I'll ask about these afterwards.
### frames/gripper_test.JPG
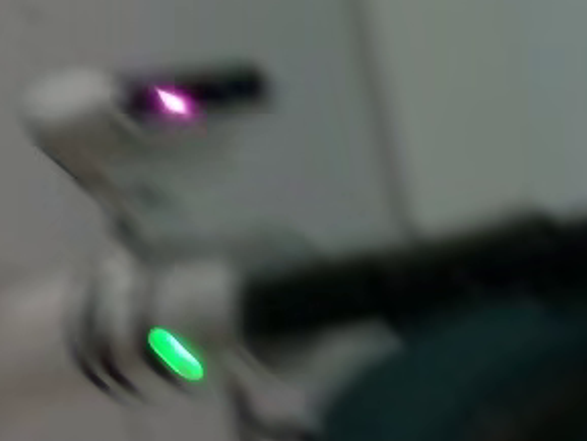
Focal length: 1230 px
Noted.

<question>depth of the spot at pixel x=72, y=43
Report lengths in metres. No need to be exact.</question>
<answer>1.3</answer>
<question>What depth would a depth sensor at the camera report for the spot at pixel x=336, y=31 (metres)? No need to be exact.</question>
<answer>1.4</answer>
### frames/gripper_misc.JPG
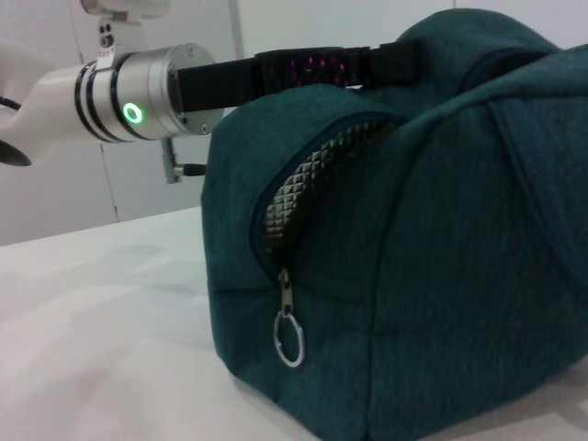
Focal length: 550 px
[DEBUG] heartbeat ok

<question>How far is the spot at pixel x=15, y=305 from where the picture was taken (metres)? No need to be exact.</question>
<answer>0.5</answer>
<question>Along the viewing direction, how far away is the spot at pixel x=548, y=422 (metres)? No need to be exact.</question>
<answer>0.3</answer>
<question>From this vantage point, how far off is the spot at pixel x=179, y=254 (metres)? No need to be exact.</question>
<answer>0.6</answer>
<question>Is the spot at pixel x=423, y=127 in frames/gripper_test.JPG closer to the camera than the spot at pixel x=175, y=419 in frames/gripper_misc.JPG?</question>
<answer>no</answer>
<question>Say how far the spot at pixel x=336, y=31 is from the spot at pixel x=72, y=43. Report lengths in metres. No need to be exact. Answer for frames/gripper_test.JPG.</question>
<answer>0.3</answer>
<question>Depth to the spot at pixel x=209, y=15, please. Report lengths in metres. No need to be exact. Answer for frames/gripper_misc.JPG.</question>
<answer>1.2</answer>
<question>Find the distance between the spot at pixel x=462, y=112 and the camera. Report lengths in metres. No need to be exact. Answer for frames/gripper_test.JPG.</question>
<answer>1.1</answer>
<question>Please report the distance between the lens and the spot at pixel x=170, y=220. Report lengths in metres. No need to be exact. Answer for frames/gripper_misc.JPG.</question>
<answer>0.7</answer>
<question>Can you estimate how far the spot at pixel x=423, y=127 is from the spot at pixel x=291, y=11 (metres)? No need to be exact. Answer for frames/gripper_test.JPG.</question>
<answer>0.2</answer>
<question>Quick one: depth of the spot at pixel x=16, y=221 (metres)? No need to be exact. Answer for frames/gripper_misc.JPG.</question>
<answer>1.2</answer>
